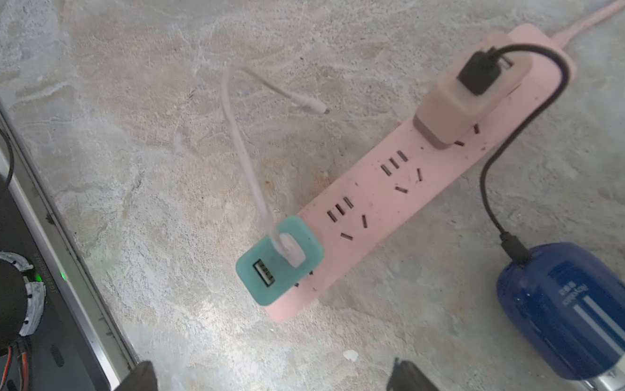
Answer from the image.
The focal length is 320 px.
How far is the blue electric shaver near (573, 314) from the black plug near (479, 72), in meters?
0.131 meters
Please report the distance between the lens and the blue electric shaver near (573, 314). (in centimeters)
18.5 centimeters
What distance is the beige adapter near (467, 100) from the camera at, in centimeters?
15.8 centimeters
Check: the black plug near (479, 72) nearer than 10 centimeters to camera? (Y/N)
N
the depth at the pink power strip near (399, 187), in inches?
7.8 inches
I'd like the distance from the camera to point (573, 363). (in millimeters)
187 millimeters
